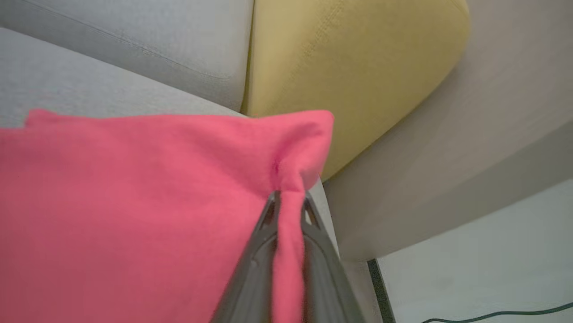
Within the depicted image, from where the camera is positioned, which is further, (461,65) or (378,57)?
(461,65)

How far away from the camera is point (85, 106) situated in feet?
0.729

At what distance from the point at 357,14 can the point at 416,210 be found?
0.383 m

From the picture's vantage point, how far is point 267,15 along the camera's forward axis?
0.602 metres

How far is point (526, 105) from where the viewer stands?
0.330m

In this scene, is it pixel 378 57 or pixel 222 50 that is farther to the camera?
pixel 222 50

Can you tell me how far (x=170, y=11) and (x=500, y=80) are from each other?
2.121 ft

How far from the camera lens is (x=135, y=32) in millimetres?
371

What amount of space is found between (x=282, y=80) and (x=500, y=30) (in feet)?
1.354

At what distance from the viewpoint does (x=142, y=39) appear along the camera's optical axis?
0.374 metres

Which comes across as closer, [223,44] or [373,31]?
[373,31]

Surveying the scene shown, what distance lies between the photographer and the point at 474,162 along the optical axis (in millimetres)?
380

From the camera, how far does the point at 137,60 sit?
0.369 meters

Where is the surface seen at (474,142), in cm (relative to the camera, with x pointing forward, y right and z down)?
(38.7, 33.8, -6.6)

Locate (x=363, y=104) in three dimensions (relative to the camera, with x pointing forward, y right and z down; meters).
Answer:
(0.445, 0.156, -0.152)

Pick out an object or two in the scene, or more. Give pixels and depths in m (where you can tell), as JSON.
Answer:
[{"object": "garment", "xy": [134, 211]}, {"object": "beige wall", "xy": [469, 135], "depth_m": 0.396}, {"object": "cable", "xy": [492, 313]}]

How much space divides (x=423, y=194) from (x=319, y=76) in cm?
31.1

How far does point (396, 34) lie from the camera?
13.77 inches
